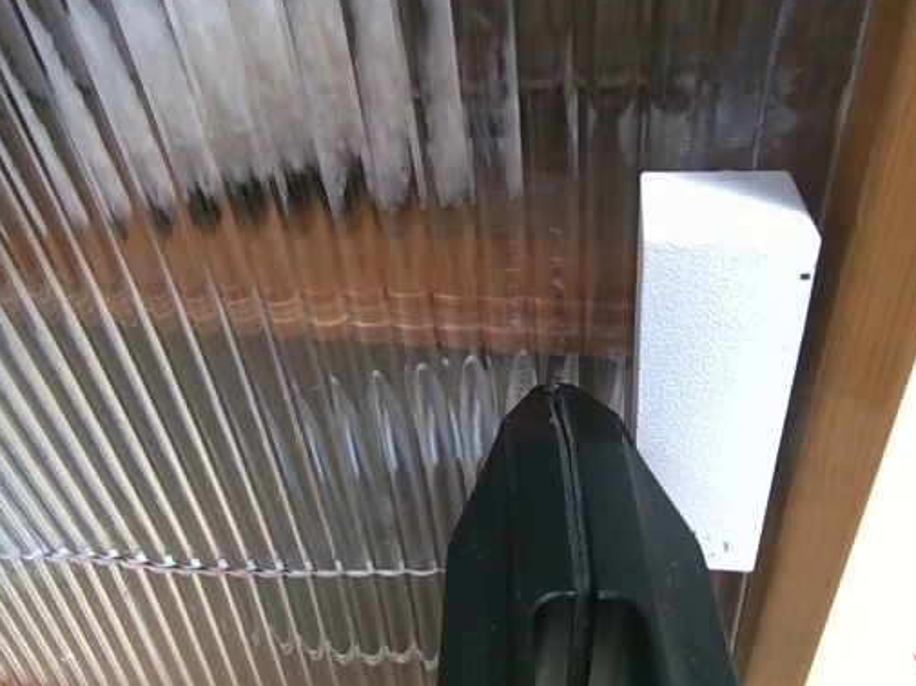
How far is the door handle from me, looking through this camera (centimetres)? -> 8.4 cm
How wide does the hand have to open to take the door handle (centimetres)? -> 1.9 cm
